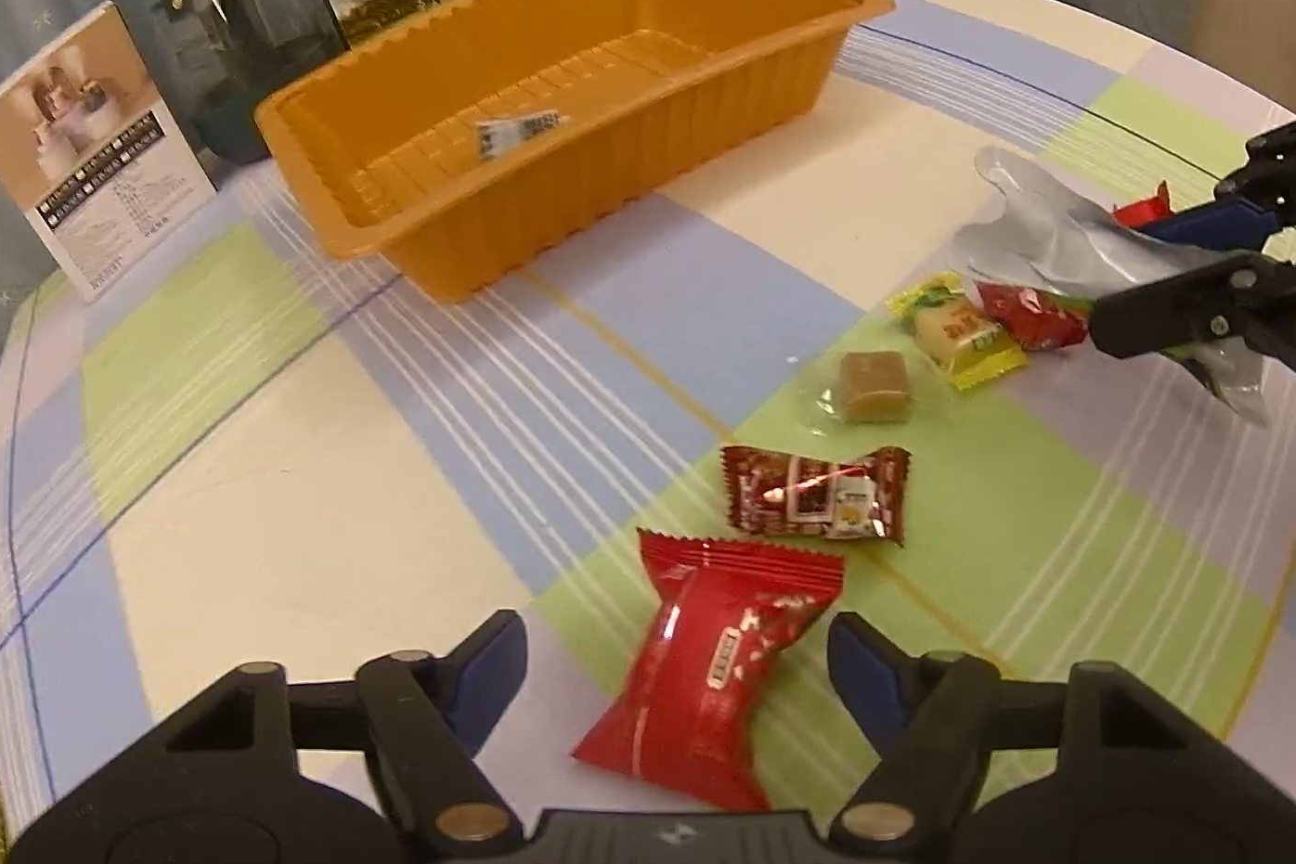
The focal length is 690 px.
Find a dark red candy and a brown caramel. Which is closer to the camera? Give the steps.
Dark red candy: at (816, 490), depth ~ 18.2 cm
Brown caramel: at (872, 388), depth ~ 20.3 cm
Compare the depths: 18.2 < 20.3
Closer: dark red candy
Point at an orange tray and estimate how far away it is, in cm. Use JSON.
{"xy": [621, 174], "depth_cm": 27.0}
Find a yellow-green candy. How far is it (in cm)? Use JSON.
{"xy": [960, 328], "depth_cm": 21.0}
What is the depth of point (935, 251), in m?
0.25
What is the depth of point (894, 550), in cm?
18.5
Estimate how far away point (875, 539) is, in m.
0.18
